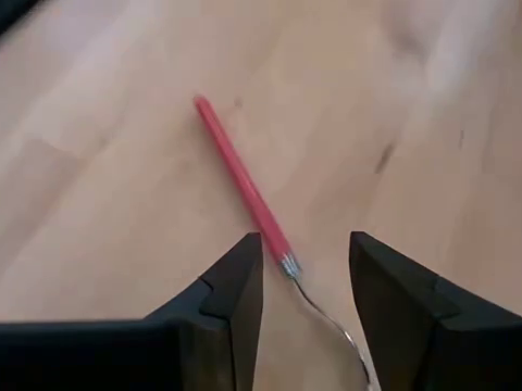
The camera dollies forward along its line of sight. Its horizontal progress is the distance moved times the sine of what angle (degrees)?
about 23°
